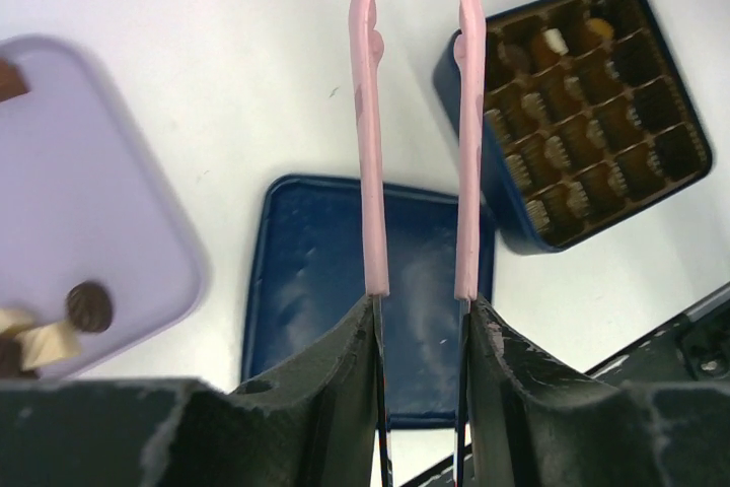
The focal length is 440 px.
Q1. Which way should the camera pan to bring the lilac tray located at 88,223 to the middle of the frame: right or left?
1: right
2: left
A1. 2

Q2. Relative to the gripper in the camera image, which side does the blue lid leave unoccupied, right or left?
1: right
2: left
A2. 1

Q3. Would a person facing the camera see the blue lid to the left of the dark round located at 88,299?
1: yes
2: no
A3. 1

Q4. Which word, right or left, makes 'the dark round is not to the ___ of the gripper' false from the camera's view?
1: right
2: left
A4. 2

